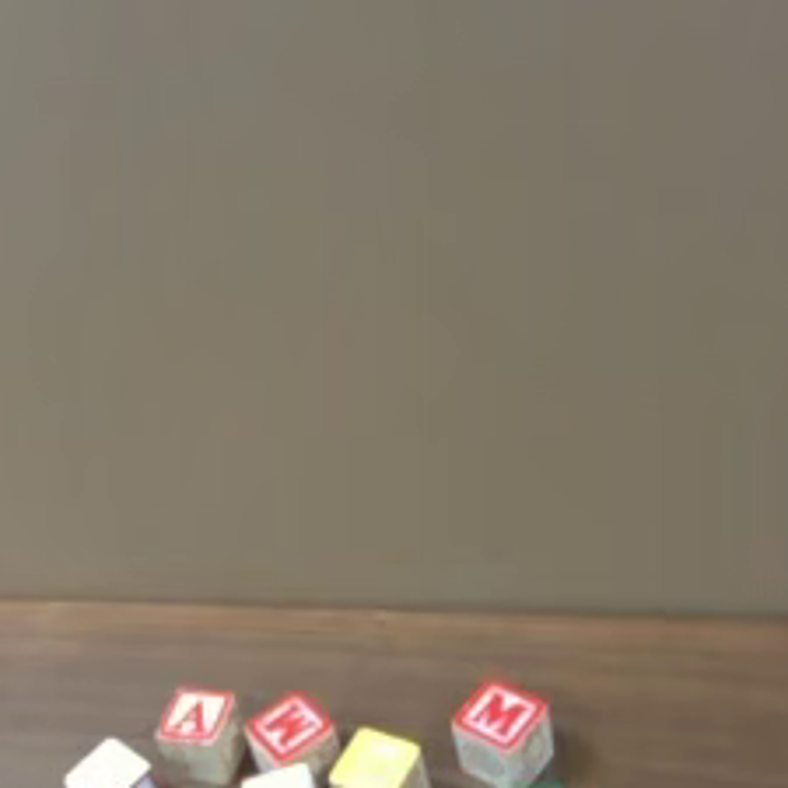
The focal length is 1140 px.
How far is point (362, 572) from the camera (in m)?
0.594
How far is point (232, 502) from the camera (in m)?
0.592
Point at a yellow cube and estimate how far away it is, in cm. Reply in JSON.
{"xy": [379, 782], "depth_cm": 46.7}
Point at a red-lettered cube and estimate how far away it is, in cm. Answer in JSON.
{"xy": [502, 726], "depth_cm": 47.4}
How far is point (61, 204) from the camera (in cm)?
51.5
